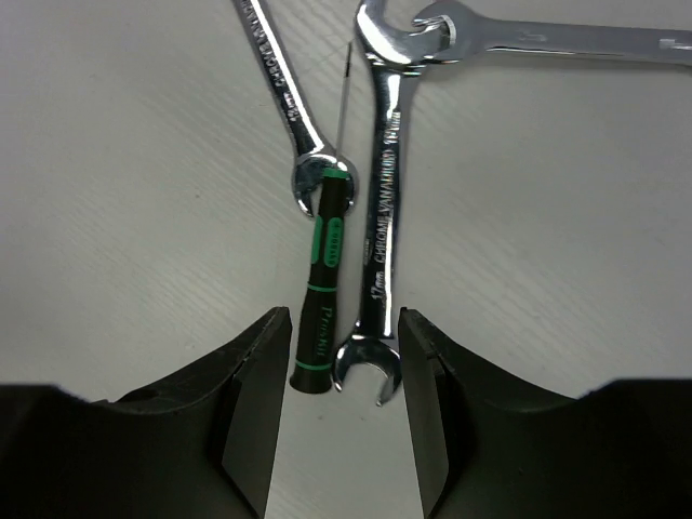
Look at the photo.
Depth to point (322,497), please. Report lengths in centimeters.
roughly 21.0 cm
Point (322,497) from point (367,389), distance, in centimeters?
roughly 6.2 cm
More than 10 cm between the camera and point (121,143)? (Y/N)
Y
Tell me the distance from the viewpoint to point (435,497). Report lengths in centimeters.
roughly 9.0 cm
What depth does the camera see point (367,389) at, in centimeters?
roughly 20.0 cm
